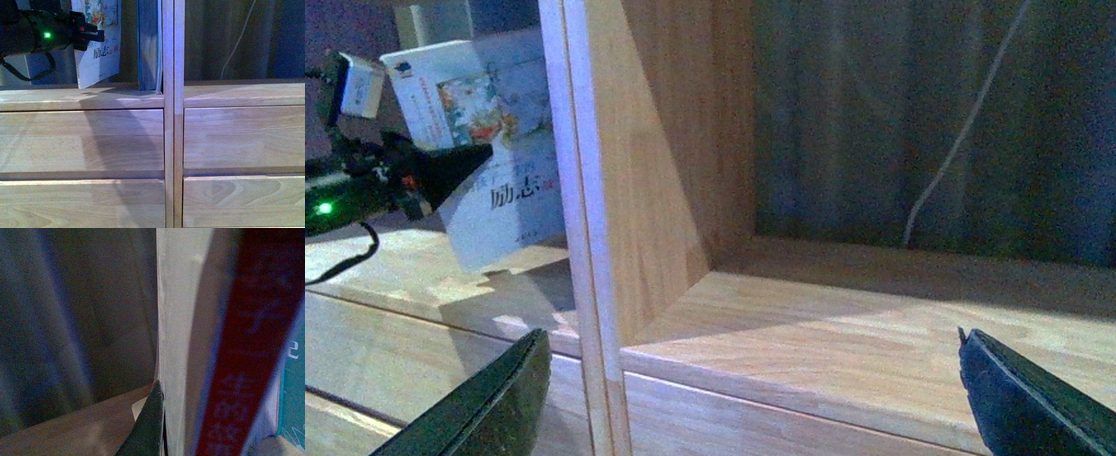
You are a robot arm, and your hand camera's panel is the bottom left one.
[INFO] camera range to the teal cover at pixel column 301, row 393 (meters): 0.19
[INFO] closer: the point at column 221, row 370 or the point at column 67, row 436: point at column 221, row 370
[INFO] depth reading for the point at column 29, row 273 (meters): 0.37
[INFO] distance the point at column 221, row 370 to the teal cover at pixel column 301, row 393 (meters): 0.18
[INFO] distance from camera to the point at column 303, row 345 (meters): 0.17
